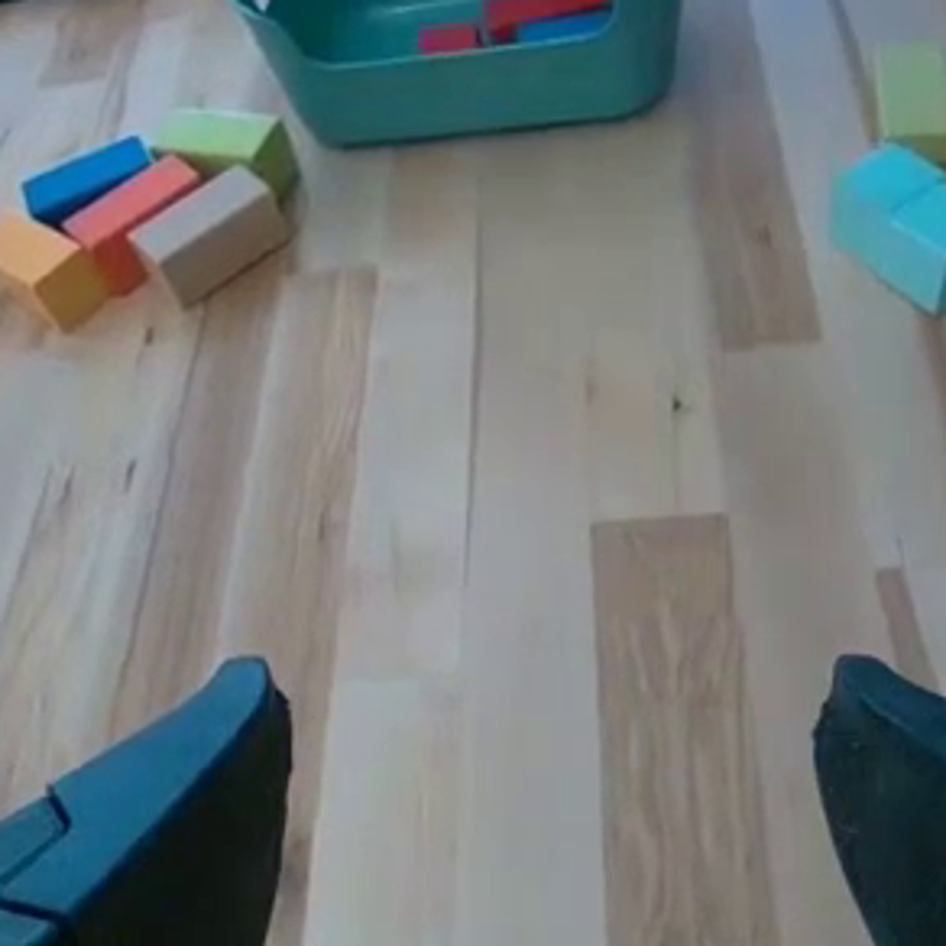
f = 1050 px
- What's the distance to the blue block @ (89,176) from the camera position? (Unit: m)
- 0.493 m
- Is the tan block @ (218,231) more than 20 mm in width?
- yes
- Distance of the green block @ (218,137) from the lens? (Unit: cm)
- 49.4 cm
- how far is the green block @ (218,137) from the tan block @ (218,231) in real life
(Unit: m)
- 0.065 m
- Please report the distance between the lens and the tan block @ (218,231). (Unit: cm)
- 46.0 cm
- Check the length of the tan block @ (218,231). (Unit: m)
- 0.063 m
